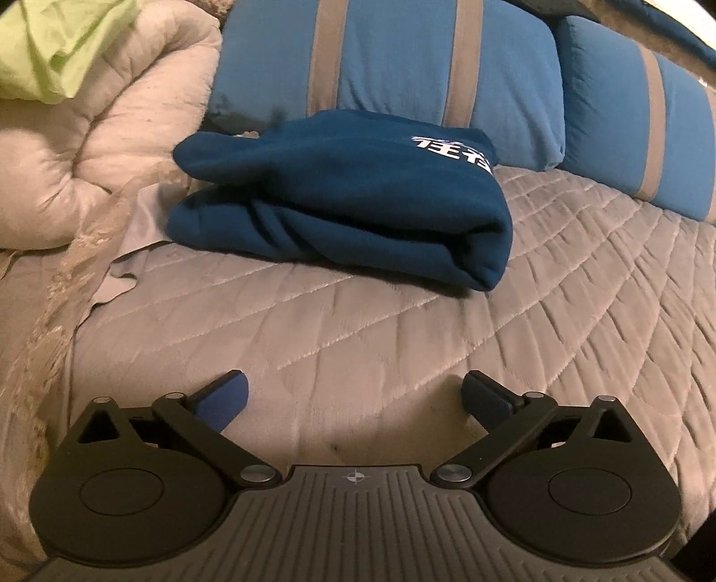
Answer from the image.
Quick one: depth of the surface at 524,102? Measure in centimeters. Number only.
Answer:
39.1
Depth reading at the surface at 396,37? Measure in centimeters. Number only.
Answer:
37.1
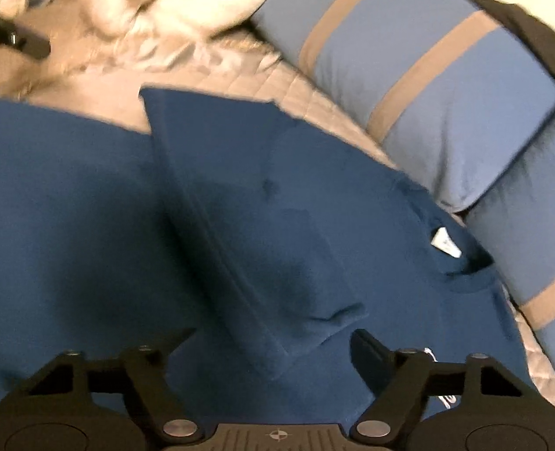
Quick one: depth of the surface at 456,266? Measure in centimeters. Number only.
Answer:
36.8
Depth reading at the surface at 223,321? Measure in centimeters. Number only.
Answer:
22.1
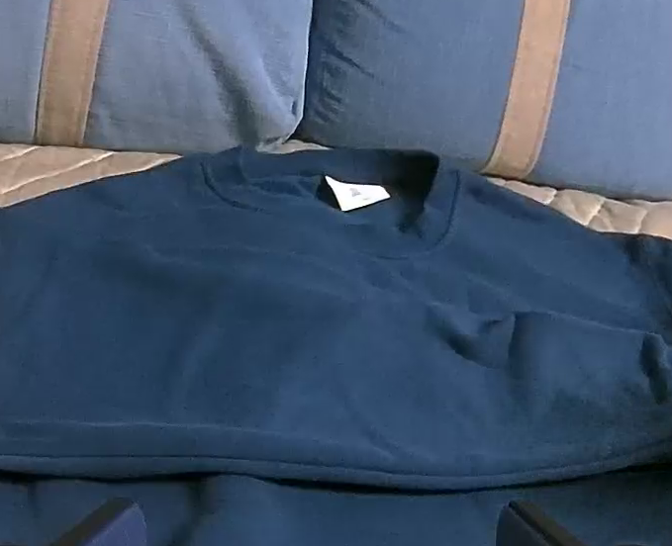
Quick one: depth of the surface at 92,87? Measure in centimeters. Number only.
Answer:
53.5
Depth reading at the surface at 9,477? Measure in centimeters. Number only.
Answer:
26.8
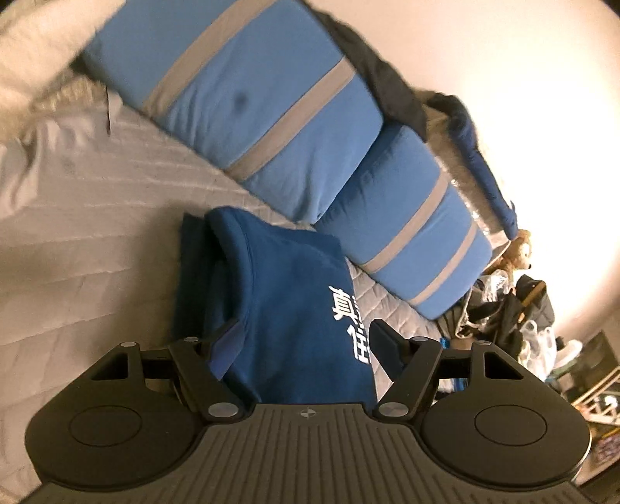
Quick one: depth of the surface at 258,51? Measure in centimeters. Number only.
Answer:
37.2
Depth reading at the surface at 434,330? Measure in centimeters. Number only.
Answer:
85.7
